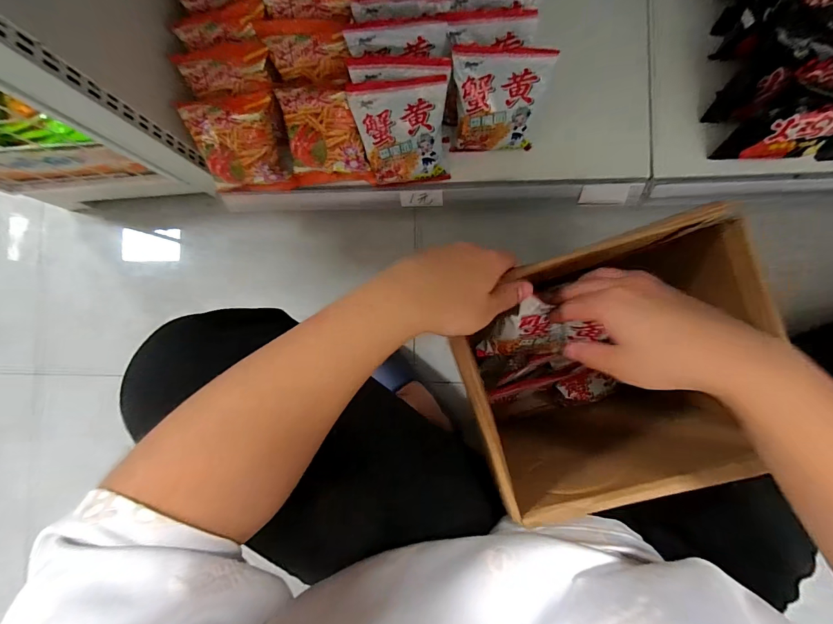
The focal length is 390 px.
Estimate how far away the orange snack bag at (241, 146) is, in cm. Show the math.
Opposite edges: (179, 115), (282, 116)
Real size ≈ 15.6 cm
Size in the image = √((282 − 179)² + (116 − 115)²) = 103 px
Distance from the camera = focal length × real size ÷ size in the image = 390 × 15.6 ÷ 103 = 59.1 cm
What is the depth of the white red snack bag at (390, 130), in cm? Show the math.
Opposite edges: (396, 80), (396, 184)
Real size ≈ 15.3 cm
Size in the image = 184 − 80 = 104 px
Distance from the camera = focal length × real size ÷ size in the image = 390 × 15.3 ÷ 104 = 57.4 cm
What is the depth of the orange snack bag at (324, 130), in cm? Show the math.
Opposite edges: (313, 85), (335, 184)
Real size ≈ 15.4 cm
Size in the image = √((335 − 313)² + (184 − 85)²) = 101 px
Distance from the camera = focal length × real size ÷ size in the image = 390 × 15.4 ÷ 101 = 59.5 cm
